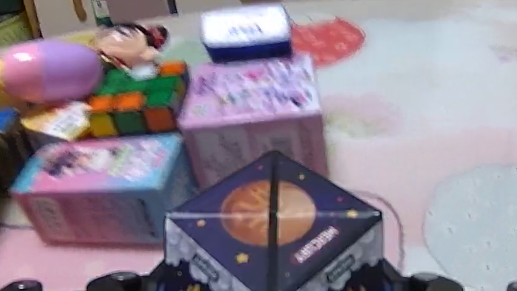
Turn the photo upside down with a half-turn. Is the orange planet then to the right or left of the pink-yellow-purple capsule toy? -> left
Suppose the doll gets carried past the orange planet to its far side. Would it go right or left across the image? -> right
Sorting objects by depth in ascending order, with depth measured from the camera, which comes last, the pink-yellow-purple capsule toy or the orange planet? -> the pink-yellow-purple capsule toy
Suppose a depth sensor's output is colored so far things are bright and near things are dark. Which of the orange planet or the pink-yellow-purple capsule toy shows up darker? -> the orange planet
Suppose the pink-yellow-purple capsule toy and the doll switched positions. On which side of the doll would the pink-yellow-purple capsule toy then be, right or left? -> right
